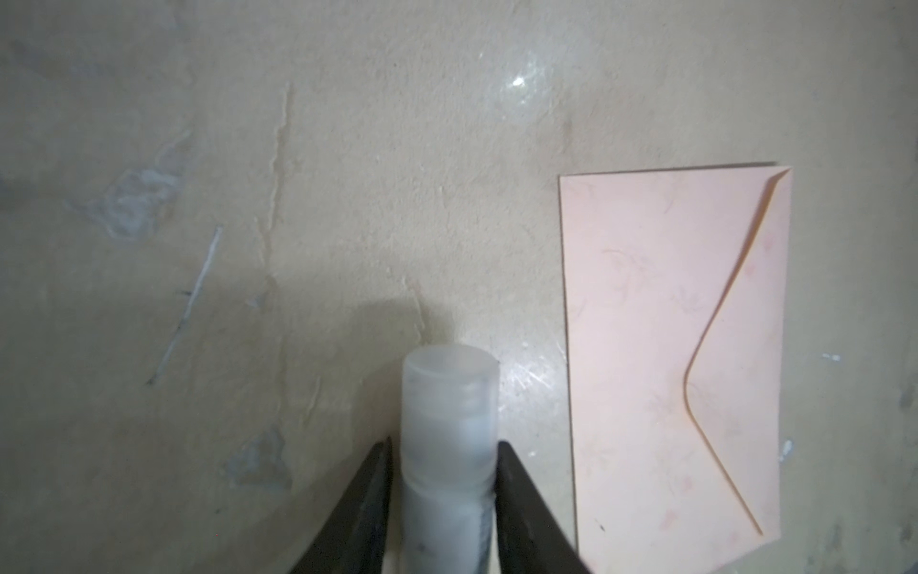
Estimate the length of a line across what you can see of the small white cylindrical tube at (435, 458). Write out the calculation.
Real span ≈ 2.5 cm
Edge pixels: (401, 458), (496, 460)
Span in pixels = √((496 − 401)² + (460 − 458)²) = 95 px
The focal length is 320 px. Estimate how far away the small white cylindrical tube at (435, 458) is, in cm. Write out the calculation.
Depth = focal length × real span / span in pixels = 320 × 2.5 / 95 = 8.4 cm
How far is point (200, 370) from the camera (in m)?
0.083
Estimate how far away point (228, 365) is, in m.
0.084
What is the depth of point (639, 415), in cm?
12.4
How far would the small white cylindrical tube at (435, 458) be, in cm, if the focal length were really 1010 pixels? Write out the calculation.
Depth = focal length × real span / span in pixels = 1010 × 2.5 / 95 = 26.6 cm
